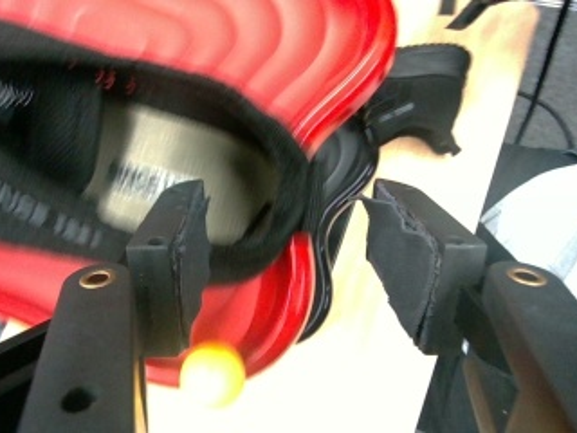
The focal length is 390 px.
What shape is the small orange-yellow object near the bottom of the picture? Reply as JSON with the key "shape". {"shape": "round"}
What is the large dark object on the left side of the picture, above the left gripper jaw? It is a black shoe, seen looking into its opening.
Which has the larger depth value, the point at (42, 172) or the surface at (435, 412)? the surface at (435, 412)
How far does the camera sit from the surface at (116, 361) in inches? 2.1 in
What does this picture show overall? A gripper with two dark jaws is held over a light tabletop, where a black shoe with a pale insole rests on a ridged red surface near a small orange-yellow ball.
